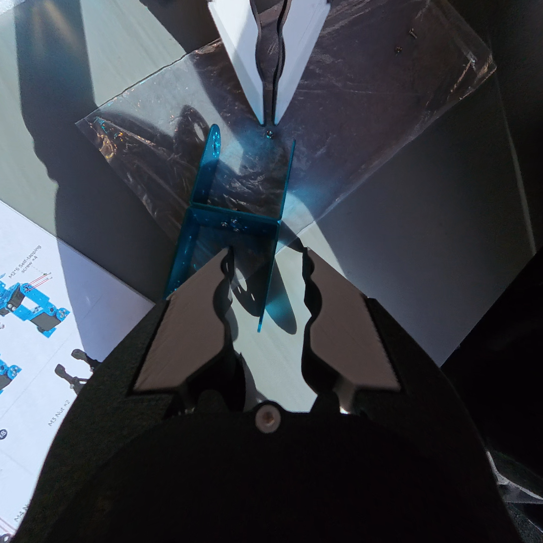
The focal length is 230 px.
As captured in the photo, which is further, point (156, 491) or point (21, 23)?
point (21, 23)

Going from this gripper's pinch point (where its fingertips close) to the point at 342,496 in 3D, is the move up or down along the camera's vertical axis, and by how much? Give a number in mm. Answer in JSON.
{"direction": "down", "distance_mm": 55}

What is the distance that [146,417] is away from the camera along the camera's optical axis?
0.181ft

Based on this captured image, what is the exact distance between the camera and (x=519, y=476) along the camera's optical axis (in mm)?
193

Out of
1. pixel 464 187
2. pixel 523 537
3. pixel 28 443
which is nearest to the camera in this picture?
pixel 28 443

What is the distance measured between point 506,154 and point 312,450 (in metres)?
0.257

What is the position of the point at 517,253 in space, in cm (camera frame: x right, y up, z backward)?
(17.6, 1.3, -16.3)

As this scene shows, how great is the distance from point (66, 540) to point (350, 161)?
21.0 cm

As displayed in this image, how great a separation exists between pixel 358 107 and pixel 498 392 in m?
0.261

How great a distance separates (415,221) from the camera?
0.166 metres

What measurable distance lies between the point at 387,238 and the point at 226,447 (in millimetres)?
160

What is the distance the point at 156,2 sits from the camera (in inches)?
7.87

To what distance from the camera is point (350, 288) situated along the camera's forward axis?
0.099 metres

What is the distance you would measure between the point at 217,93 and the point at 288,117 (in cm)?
6.0

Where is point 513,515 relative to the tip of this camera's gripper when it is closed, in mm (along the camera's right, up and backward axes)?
(816, -839, -616)

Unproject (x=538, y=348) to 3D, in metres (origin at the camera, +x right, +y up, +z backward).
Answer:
(0.188, -0.054, -0.161)

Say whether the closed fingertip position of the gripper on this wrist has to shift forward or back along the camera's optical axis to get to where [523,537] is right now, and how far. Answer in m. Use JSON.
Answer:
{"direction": "forward", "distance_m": 0.683}

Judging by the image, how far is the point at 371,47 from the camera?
0.198m

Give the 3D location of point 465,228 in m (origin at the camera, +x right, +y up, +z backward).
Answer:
(0.142, 0.031, -0.166)

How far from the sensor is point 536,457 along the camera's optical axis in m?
0.165

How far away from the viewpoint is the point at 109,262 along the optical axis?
0.152 m

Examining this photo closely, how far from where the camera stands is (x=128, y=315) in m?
0.145

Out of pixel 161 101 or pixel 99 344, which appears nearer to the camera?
pixel 99 344

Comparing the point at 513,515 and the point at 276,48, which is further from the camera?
the point at 513,515

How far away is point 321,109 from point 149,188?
14.7cm

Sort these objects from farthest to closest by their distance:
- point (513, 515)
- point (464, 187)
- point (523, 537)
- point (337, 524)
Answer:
point (523, 537) → point (513, 515) → point (464, 187) → point (337, 524)

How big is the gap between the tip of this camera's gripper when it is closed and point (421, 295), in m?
0.107
